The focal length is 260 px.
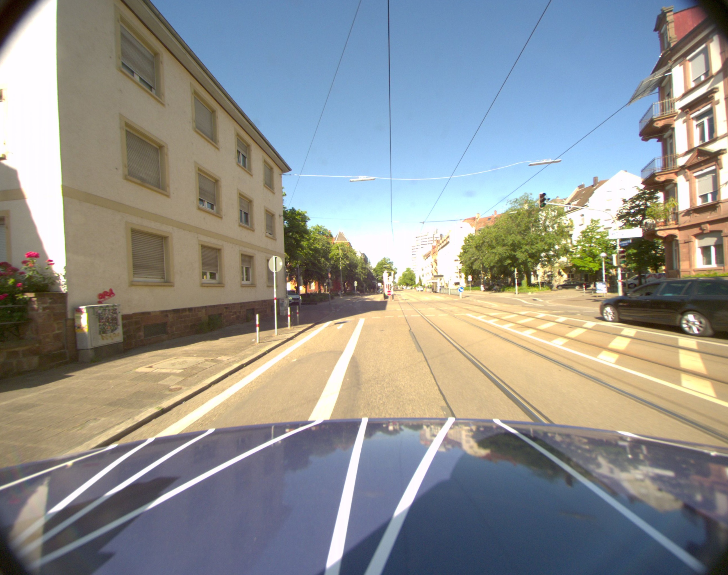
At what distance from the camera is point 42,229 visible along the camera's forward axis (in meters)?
5.73

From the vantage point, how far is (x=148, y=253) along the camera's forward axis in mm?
7993

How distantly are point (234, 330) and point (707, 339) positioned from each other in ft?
48.1

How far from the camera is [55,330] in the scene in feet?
18.4

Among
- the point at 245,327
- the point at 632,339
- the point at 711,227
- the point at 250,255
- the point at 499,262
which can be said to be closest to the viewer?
the point at 632,339

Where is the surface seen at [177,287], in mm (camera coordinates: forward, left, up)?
(8853, 6494, 97)

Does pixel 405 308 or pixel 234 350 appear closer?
pixel 234 350

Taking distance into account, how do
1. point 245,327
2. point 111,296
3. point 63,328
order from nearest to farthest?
1. point 63,328
2. point 111,296
3. point 245,327

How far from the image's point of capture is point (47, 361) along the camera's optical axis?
545 cm

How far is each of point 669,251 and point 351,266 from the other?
5224 cm

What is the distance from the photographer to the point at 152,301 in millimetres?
7930

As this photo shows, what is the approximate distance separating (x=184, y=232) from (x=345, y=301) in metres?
27.7

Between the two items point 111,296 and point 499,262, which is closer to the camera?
point 111,296

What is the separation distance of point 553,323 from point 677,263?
14.5 m

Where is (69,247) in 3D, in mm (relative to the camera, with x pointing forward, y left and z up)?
(5873, 6807, 981)

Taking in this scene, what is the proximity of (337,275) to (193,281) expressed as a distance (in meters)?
47.7

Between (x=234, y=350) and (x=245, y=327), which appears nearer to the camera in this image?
(x=234, y=350)

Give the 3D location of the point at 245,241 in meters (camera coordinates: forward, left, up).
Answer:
(13.02, 6.12, 2.50)

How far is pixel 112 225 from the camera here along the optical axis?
268 inches

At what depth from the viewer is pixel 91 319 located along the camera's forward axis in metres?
5.96

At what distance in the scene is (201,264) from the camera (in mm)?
10171

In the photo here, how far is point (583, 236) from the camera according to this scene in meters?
45.5

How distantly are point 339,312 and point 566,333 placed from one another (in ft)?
48.8
